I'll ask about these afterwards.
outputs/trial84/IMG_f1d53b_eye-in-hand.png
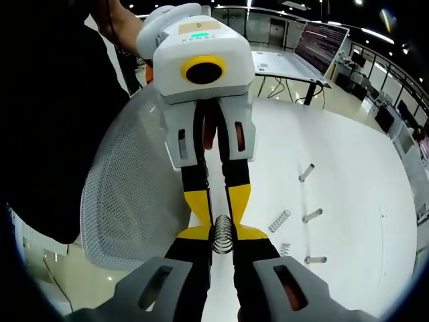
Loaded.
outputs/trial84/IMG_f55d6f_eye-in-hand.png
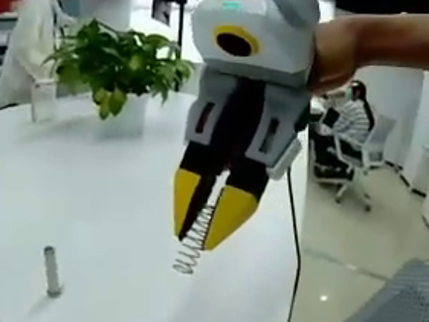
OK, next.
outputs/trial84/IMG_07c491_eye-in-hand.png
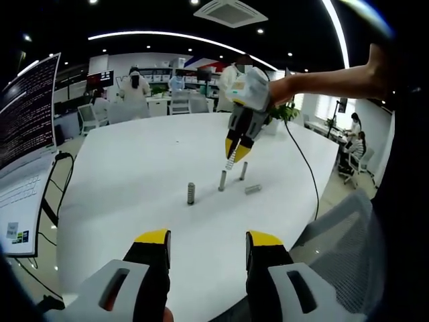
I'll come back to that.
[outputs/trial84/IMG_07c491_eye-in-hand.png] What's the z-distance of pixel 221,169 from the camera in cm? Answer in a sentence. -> Pixel 221,169 lies at roughly 46.5 cm from the camera.
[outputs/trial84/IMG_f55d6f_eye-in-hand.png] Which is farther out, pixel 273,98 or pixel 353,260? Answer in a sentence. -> Between pixel 273,98 and pixel 353,260, the greater distance from the camera belongs to pixel 353,260.
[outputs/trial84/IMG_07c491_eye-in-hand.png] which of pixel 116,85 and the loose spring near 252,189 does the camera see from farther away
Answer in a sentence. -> Comparing the loose spring near 252,189 and pixel 116,85, the more distant object is pixel 116,85.
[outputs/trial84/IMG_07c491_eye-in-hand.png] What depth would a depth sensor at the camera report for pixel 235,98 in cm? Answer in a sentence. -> Along the camera's viewing axis, pixel 235,98 is 22.5 cm out.
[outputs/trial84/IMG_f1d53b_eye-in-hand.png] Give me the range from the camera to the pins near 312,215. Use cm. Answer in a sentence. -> The pins near 312,215 is at a depth of 21.1 cm.
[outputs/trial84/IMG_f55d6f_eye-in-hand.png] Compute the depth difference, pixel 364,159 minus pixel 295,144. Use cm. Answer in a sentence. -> The additional distance from the camera to pixel 364,159, beyond pixel 295,144, is 250.1 cm.
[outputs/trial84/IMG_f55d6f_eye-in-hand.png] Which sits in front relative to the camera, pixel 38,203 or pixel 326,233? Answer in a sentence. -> Of pixel 38,203 and pixel 326,233, the one in front from the camera's view is pixel 38,203.
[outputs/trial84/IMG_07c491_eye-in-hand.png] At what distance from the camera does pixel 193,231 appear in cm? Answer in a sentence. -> Looking through the camera, pixel 193,231 is about 26.0 cm away.
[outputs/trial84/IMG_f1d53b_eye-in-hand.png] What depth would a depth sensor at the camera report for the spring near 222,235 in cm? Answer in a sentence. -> Relative to the camera, the spring near 222,235 sits at a depth of 11.0 cm.
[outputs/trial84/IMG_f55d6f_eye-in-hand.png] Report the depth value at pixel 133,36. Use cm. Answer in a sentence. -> Relative to the camera, pixel 133,36 sits at a depth of 80.1 cm.
